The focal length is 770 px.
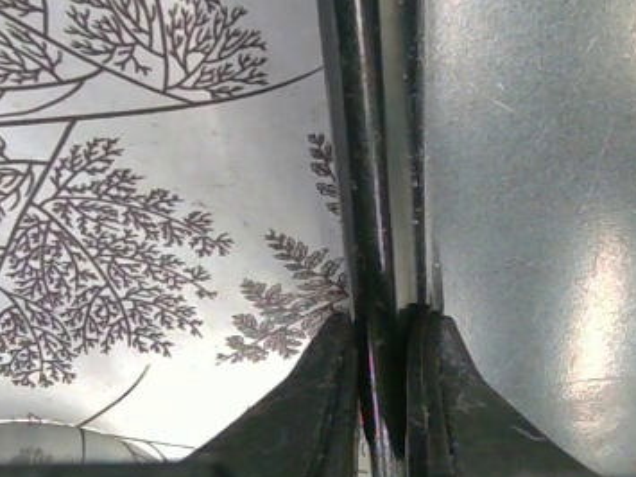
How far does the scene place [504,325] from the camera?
0.16 m

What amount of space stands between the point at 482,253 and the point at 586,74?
4.0 cm

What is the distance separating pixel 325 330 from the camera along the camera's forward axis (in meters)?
0.13

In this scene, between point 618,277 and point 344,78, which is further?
point 618,277

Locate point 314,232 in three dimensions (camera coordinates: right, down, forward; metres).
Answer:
(0.000, -0.001, 0.140)

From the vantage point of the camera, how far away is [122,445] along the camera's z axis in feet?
0.56

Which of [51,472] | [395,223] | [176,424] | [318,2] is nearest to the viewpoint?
[51,472]

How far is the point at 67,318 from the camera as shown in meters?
0.15

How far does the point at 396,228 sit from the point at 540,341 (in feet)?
0.16

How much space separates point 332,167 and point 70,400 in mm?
74

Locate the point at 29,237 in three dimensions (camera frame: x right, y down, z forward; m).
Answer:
(-0.048, 0.000, 0.136)

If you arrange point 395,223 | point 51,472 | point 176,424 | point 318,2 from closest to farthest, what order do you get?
point 51,472, point 318,2, point 395,223, point 176,424

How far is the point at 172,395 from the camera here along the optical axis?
16.2cm

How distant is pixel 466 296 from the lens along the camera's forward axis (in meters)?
0.15

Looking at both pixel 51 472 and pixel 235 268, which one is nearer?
pixel 51 472

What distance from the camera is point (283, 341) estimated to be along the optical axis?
6.13 inches

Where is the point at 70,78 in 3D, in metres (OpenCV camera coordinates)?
(-0.036, -0.024, 0.119)

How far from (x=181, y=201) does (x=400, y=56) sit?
44 millimetres

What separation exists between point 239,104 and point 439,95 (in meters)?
0.03

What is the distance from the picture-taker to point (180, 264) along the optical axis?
0.14 m

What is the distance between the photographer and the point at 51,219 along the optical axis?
0.13m

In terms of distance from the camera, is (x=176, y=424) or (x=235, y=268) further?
(x=176, y=424)
